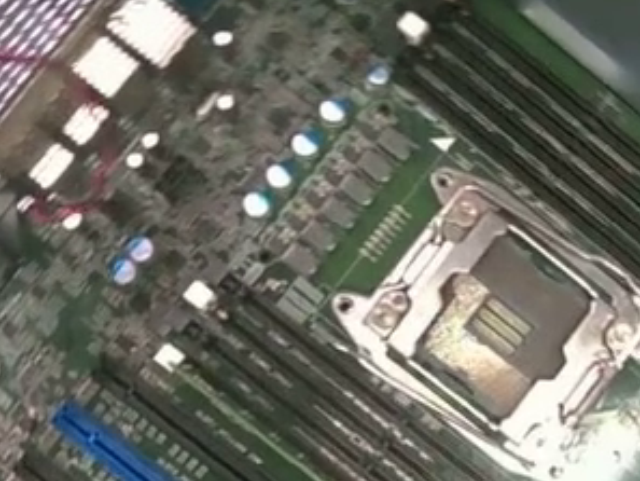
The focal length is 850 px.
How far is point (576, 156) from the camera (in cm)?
30.6
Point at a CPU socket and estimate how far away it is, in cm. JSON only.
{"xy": [498, 324], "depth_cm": 30.4}
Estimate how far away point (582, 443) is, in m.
0.30
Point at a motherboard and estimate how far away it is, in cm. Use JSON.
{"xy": [393, 331], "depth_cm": 29.5}
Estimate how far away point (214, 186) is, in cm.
29.8
